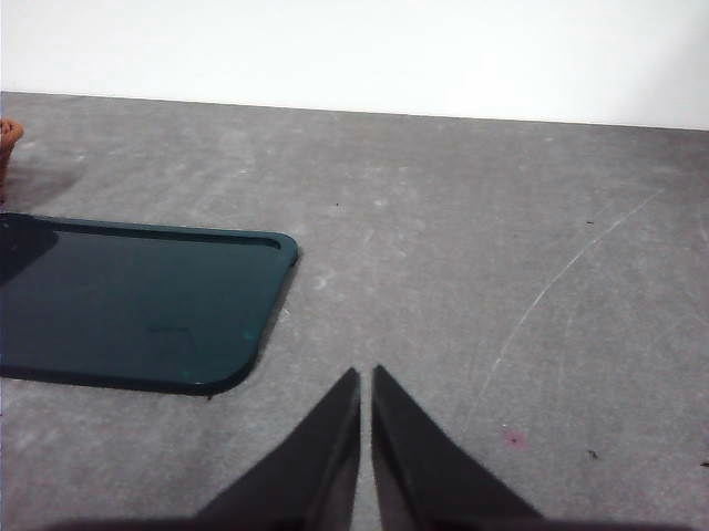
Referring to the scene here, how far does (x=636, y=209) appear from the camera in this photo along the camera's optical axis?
45.5cm

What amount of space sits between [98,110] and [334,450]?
0.716m

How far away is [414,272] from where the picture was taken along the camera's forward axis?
36.5 cm

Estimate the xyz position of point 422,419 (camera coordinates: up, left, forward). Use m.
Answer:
(-0.029, -0.011, 0.094)

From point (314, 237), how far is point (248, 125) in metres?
0.291

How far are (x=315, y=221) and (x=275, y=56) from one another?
34.3 cm

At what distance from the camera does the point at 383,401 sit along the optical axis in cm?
10.1

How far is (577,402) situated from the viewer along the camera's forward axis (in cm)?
26.7

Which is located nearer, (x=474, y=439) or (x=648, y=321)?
(x=474, y=439)

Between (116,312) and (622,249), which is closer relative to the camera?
(116,312)

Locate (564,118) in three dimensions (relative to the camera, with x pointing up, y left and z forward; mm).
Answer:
(190, -263, 656)

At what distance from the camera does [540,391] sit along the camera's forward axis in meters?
0.272

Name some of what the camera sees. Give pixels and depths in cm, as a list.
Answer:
- flat black tray [123,300]: 32.6 cm

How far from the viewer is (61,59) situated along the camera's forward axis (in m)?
0.700

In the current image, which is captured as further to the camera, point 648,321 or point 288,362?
point 648,321

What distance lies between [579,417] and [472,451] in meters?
0.063

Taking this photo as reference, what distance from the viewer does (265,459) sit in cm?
8.1

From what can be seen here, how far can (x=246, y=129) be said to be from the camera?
613 millimetres
